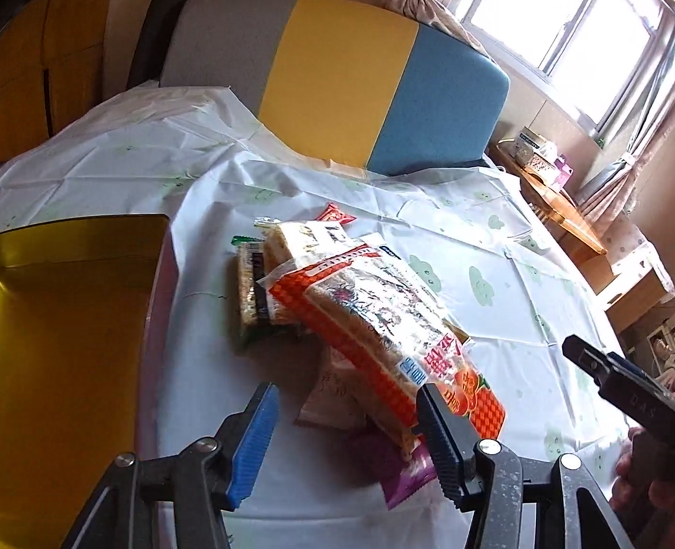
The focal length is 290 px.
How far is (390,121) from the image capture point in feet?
2.66

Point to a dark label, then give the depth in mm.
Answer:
(262,302), 221 mm

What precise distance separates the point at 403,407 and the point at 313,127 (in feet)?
2.79

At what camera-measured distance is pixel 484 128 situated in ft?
2.69

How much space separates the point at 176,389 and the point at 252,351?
0.07m

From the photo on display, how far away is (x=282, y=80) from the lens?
2.365 feet

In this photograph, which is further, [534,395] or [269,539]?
[534,395]

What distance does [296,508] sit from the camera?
14.2 centimetres

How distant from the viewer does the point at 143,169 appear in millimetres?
318

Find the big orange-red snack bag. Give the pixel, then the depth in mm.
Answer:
(377,330), 186 mm

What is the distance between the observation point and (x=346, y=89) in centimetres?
74.8

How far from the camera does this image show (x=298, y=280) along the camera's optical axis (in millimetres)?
209

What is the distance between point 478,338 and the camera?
301mm

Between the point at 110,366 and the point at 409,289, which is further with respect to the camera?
the point at 409,289

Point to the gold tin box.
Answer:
(54,321)

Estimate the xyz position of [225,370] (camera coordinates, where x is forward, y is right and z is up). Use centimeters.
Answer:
(19.2, -8.1, -6.7)

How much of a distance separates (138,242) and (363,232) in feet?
0.81

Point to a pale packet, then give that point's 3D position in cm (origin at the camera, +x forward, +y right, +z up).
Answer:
[335,397], at (19.1, -0.2, -8.5)

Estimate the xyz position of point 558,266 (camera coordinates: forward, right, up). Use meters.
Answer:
(0.545, 0.515, 0.037)

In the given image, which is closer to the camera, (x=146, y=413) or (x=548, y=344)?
(x=146, y=413)

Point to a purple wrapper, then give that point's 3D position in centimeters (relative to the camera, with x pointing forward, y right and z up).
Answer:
[406, 473], at (15.3, 4.5, -12.7)

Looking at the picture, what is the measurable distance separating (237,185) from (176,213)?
89 millimetres
